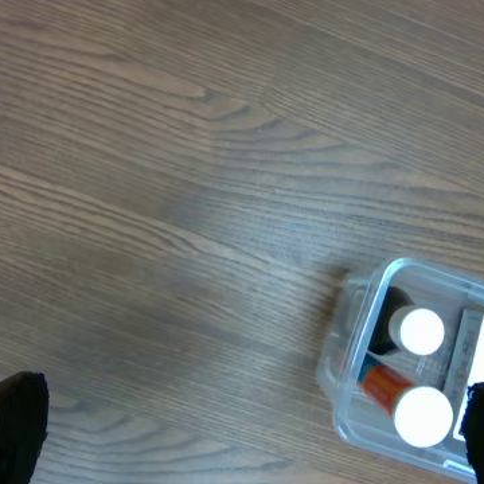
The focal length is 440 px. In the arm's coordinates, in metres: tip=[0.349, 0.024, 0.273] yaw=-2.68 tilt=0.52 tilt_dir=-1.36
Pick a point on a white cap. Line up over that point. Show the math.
White cap: at (424, 409)
Where the gripper would land: (206, 298)
Gap right in the picture ≈ 0.120 m
Gap up in the picture ≈ -0.054 m
Picture right, in the arm's axes = (cos(yaw), sin(yaw)) = (cos(-2.68), sin(-2.68)) = (-0.895, -0.445)
Picture up, in the arm's axes = (-sin(yaw), cos(yaw)) = (0.445, -0.895)
Move = gap right × picture right + gap up × picture up = 0.120 × (-0.895, -0.445) + (-0.054) × (0.445, -0.895) = (-0.131, -0.005) m
New position = tip + move = (0.349, 0.024) + (-0.131, -0.005) = (0.218, 0.019) m
Distance to move = √((-0.131)² + (-0.005)²) = 0.131 m
Lined up before the move (within 0.02 m)? 0.131 ≥ 0.02, so no
